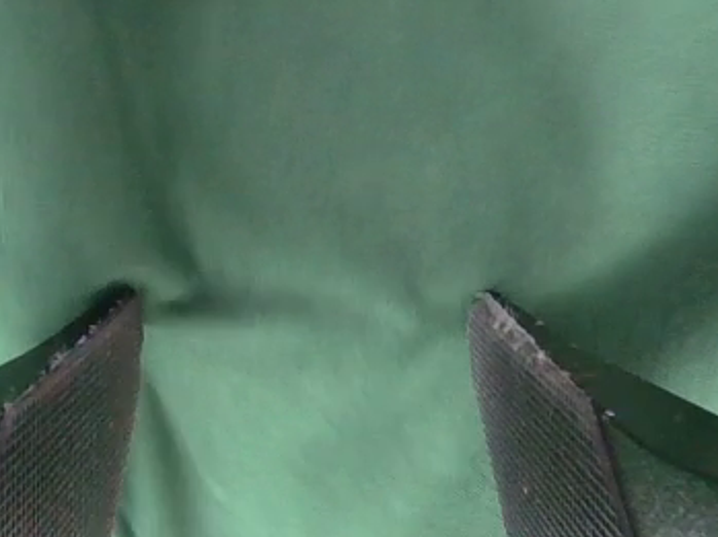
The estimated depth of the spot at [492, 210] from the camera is 0.14 m.
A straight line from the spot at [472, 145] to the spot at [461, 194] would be 0.01 m long.
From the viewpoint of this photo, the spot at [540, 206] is 0.14 m away.
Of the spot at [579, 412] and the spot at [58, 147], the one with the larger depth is the spot at [58, 147].
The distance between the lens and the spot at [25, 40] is 0.11 m.
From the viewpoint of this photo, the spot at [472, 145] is 0.13 m away.
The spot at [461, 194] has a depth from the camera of 0.14 m.
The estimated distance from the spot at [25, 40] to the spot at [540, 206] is 0.09 m.
